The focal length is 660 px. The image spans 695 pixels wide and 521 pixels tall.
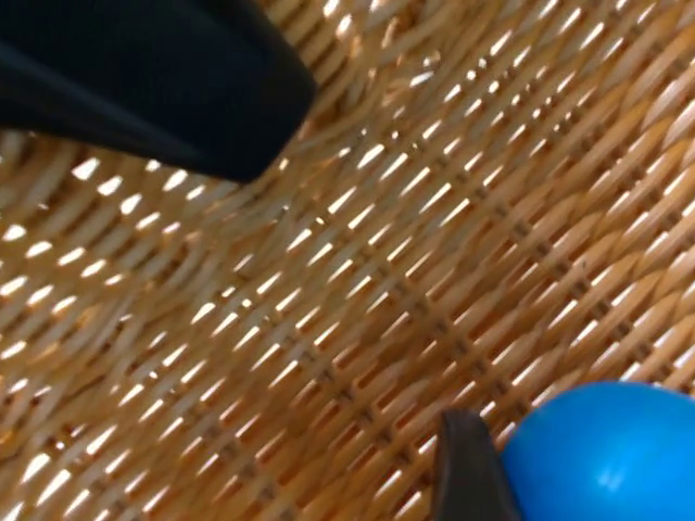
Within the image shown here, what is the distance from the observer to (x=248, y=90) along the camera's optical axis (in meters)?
0.100

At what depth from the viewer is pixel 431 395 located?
0.140m

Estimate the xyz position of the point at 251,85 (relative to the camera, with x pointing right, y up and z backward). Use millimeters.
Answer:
(-14, 29, -100)

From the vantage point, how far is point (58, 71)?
8.1 cm

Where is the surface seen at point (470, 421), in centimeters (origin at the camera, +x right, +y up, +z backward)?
(2.1, -2.4, -11.1)

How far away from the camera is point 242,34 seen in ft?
0.304

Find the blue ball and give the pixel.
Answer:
(604, 449)

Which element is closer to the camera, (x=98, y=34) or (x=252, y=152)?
(x=98, y=34)

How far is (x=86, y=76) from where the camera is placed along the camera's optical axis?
83 millimetres

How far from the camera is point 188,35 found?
8.7 centimetres

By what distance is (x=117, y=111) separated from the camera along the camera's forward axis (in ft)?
0.292

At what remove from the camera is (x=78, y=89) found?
0.084m

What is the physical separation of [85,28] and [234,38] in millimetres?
20

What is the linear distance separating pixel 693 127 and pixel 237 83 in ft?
0.333

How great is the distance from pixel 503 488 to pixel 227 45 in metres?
0.071

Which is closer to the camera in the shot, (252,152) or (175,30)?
(175,30)

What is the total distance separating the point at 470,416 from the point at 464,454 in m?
0.016
